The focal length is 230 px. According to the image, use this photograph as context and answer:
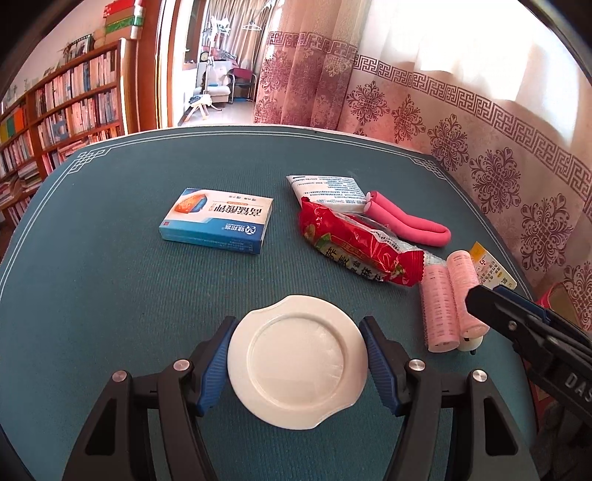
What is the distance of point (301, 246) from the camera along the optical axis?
0.614ft

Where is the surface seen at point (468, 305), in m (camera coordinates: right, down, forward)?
(0.097, 0.026, 0.103)

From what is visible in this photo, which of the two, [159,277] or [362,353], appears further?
[159,277]

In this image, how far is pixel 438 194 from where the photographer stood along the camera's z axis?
317mm

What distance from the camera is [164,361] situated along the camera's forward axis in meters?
0.110

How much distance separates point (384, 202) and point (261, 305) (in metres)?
0.150

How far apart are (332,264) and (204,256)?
0.101m

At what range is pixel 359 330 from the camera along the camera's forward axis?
10.8 centimetres

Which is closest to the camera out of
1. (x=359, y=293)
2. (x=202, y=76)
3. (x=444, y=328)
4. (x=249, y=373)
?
(x=249, y=373)

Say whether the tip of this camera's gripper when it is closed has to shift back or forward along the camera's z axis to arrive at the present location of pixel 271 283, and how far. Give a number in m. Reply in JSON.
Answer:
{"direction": "forward", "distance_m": 0.030}

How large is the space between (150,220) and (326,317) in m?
0.175

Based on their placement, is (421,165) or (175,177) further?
(421,165)

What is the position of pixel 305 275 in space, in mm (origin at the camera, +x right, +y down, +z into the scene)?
(4, 11, 170)

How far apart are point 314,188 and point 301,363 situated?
161 millimetres

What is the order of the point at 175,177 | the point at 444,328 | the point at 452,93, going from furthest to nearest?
the point at 452,93
the point at 175,177
the point at 444,328

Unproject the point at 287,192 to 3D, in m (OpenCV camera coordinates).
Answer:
(-0.013, -0.070, 0.229)

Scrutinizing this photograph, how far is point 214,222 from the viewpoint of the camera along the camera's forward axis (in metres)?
0.160

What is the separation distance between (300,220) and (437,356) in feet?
0.520

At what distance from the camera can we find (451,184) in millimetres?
369

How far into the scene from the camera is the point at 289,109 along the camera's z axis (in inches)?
20.91

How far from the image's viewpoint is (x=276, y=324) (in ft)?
0.349

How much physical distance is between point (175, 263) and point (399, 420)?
0.632 feet

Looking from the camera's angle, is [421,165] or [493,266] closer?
[493,266]

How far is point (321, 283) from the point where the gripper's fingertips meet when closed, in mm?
44

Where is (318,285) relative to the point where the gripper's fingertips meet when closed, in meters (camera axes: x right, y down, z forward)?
(0.013, -0.016, 0.036)

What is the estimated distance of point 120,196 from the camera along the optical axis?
0.184 m

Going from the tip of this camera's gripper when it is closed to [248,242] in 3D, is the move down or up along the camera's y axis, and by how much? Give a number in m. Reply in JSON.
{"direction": "up", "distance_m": 0.047}
